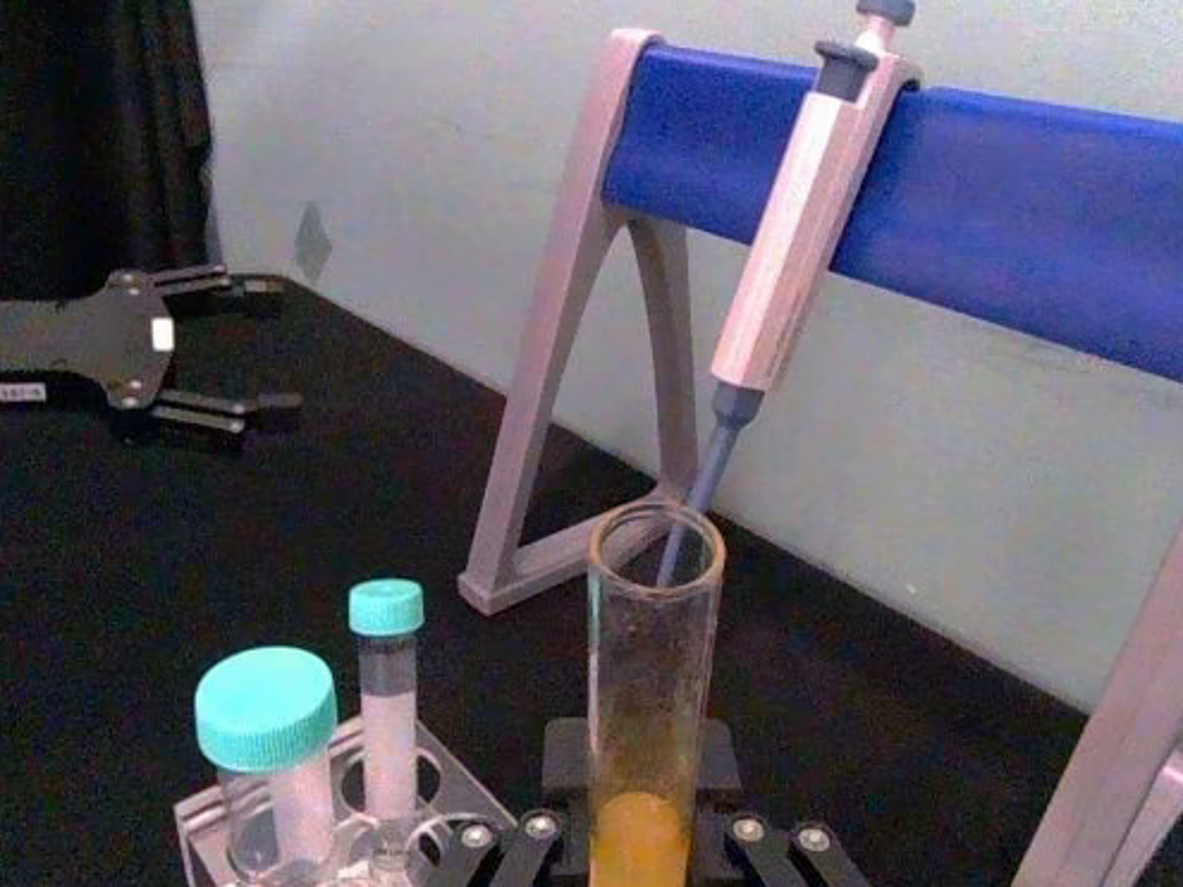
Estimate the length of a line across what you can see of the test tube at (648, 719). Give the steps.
Real span ≈ 1.5 cm
Opposite edges: (589, 719), (701, 719)
Span in the image = 701 − 589 = 112 px
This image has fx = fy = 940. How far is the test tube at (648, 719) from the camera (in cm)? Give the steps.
Distance = focal length × real span ÷ span in the image = 940 × 1.5 ÷ 112 = 12.6 cm
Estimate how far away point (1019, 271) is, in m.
0.290
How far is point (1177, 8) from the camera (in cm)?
34.2
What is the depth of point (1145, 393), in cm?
38.8
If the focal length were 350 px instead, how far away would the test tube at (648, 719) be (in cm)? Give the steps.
Distance = focal length × real span ÷ span in the image = 350 × 1.5 ÷ 112 = 4.7 cm
